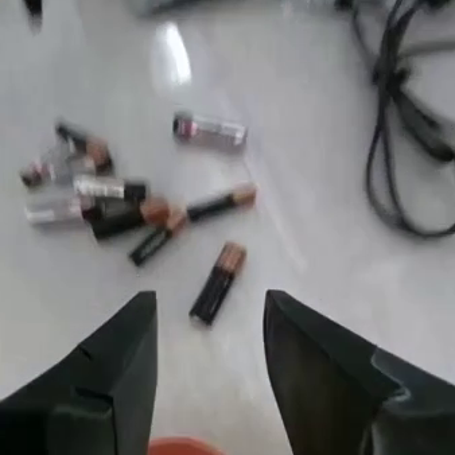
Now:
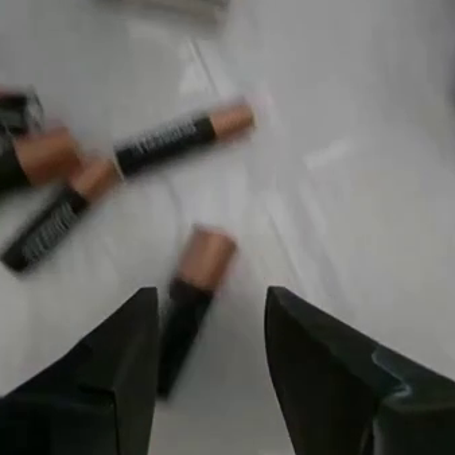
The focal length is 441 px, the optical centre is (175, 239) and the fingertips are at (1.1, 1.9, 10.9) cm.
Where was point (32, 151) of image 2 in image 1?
[149, 207]
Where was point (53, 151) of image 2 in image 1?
[158, 208]
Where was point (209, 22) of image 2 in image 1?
[236, 153]
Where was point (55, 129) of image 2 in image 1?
[159, 198]
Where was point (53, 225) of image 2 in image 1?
[155, 242]
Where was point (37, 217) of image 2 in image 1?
[147, 238]
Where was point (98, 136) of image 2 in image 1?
[179, 202]
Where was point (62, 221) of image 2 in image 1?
[160, 240]
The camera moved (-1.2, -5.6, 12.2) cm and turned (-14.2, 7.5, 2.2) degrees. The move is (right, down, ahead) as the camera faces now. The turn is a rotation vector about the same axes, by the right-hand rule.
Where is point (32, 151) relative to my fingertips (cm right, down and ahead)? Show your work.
Match in image 1: (149, 207)
Lens distortion: small
Without the rotation = (149, 207) rotated by (14.2, -7.5, -2.2) degrees = (84, 93)
Shift in y = 93 - 151 = -58 px
Pixels from centre = 93 - 239 = -146 px
Depth = (focal length * move down - pixels from centre * move ahead) / shift = (441 * (-5.6) - (-146) * 12.2) / (-58) = (-2469.6 - (-1781.2)) / (-58) = -688.4 / (-58) = 11.9 cm
Right of the camera = (x - centre x) * depth / focal length = (32 - 175) * 11.9 / 441 = -3.9 cm
Down from the camera = (y - centre y) * depth / focal length = (151 - 239) * 11.9 / 441 = -2.4 cm
From the fingertips = (right, down, depth) - fingertips = (-3.9, -2.4, 11.9) - (1.1, 1.9, 10.9) = (-5.0, -4.3, 1.0) cm
If I closed now, would that point be between the fingertips? no
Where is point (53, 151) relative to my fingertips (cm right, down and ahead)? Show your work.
Match in image 1: (158, 208)
Lens distortion: small
Without the rotation = (158, 208) rotated by (14.2, -7.5, -2.2) degrees = (93, 94)
Shift in y = 94 - 151 = -57 px
Pixels from centre = 94 - 239 = -145 px
Depth = (focal length * move down - pixels from centre * move ahead) / shift = (441 * (-5.6) - (-145) * 12.2) / (-57) = (-2469.6 - (-1769)) / (-57) = -700.6 / (-57) = 12.3 cm
Right of the camera = (x - centre x) * depth / focal length = (53 - 175) * 12.3 / 441 = -3.4 cm
Down from the camera = (y - centre y) * depth / focal length = (151 - 239) * 12.3 / 441 = -2.5 cm
From the fingertips = (right, down, depth) - fingertips = (-3.4, -2.5, 12.3) - (1.1, 1.9, 10.9) = (-4.5, -4.4, 1.4) cm
If I closed now, would that point be between the fingertips? no
